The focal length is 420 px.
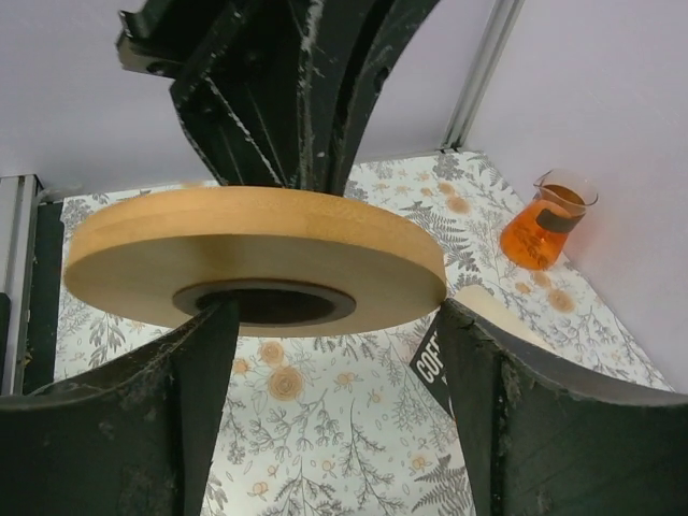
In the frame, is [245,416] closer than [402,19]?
No

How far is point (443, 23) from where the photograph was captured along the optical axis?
648 mm

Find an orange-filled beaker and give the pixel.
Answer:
[543, 226]

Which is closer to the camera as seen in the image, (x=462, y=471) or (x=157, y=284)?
(x=157, y=284)

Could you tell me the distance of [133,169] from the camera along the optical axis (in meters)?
0.660

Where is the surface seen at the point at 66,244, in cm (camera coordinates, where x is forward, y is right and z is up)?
(54.7, -36.2, 2.0)

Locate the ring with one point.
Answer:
(258, 253)

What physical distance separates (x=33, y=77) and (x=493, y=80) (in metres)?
0.688

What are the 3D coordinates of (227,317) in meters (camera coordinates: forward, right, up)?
(0.137, -0.037, -0.019)

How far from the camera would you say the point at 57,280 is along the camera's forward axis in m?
0.514

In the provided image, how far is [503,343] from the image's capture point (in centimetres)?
10.1

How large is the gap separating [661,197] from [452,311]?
52.5 centimetres

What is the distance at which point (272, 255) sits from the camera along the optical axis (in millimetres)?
103

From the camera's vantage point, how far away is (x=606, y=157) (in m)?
0.565

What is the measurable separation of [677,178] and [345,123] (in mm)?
525

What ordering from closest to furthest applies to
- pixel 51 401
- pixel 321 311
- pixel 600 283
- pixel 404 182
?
1. pixel 51 401
2. pixel 321 311
3. pixel 600 283
4. pixel 404 182

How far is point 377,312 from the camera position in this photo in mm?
156

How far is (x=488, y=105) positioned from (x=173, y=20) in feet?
2.380

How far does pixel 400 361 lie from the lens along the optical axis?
0.505m
